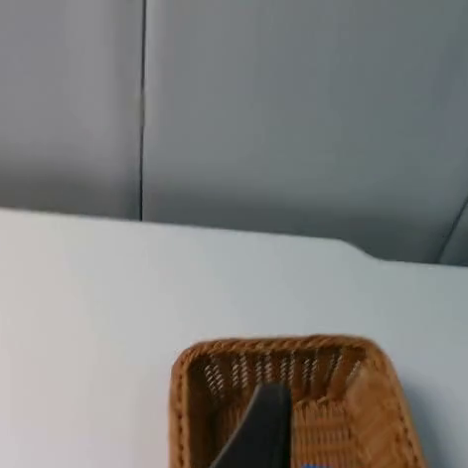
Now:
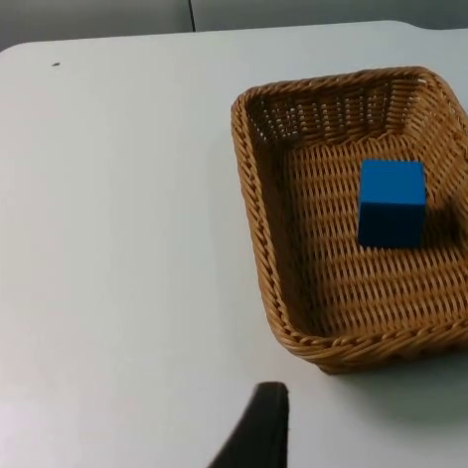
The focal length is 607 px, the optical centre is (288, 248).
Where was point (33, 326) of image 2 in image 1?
out of view
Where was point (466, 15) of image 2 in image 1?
[411, 242]
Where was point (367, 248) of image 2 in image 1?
out of view
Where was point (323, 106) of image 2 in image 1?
[268, 365]
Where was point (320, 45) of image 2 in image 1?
[270, 262]
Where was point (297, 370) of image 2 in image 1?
out of view
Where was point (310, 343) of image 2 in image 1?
out of view
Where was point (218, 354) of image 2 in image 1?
out of view
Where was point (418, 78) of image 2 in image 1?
[365, 352]
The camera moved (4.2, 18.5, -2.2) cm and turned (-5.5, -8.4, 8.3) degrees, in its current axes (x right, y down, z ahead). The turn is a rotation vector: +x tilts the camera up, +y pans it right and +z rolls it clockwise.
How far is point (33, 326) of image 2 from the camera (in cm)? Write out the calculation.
In image 1: out of view, so can't triangulate
Depth ≈ 48.1 cm
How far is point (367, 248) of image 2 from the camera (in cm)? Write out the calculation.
In image 1: out of view, so can't triangulate
Depth ≈ 50.9 cm
